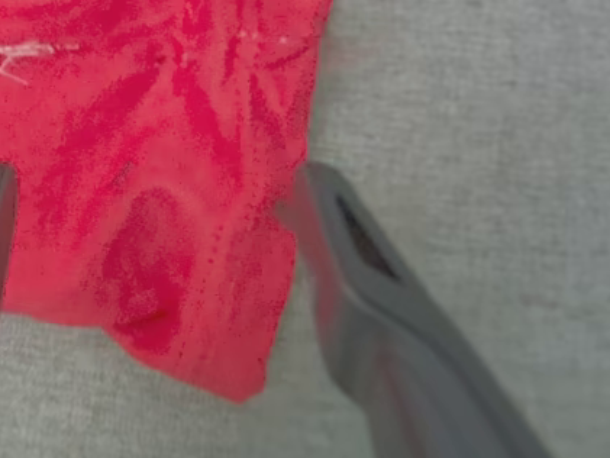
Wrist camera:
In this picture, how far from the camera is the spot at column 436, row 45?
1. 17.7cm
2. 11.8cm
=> 1. 17.7cm
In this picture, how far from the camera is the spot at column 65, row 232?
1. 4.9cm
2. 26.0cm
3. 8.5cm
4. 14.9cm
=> 4. 14.9cm
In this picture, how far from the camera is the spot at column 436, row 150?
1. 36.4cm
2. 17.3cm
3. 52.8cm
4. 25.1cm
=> 2. 17.3cm
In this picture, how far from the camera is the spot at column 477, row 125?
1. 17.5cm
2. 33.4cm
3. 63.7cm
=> 1. 17.5cm
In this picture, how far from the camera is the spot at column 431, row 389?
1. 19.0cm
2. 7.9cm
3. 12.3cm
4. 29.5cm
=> 2. 7.9cm
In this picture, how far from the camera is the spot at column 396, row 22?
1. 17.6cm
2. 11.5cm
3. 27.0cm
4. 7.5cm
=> 1. 17.6cm
